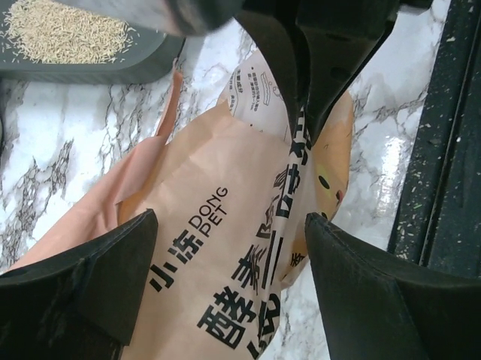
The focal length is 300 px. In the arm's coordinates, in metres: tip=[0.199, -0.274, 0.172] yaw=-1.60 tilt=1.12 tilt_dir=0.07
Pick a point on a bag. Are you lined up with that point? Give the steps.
Bag: at (226, 187)
Spot straight below the gripper: (235, 223)
Offset right in the image ~ -0.008 m
Offset up in the image ~ 0.021 m
Image right, in the arm's axes = (cos(yaw), sin(yaw)) = (cos(-1.60), sin(-1.60)) = (-0.029, -1.000)
Image up, in the arm's axes = (-sin(yaw), cos(yaw)) = (1.000, -0.029)
Move = offset right * image right + offset up * image up = -0.008 * (-0.029, -1.000) + 0.021 * (1.000, -0.029) = (0.021, 0.007) m
Goal = tip + move = (0.199, -0.274) + (0.021, 0.007) = (0.220, -0.267) m
Length of the move = sqrt(0.021**2 + 0.007**2) = 0.022 m
Lined up (within 0.02 m)? 0.022 >= 0.02, so no
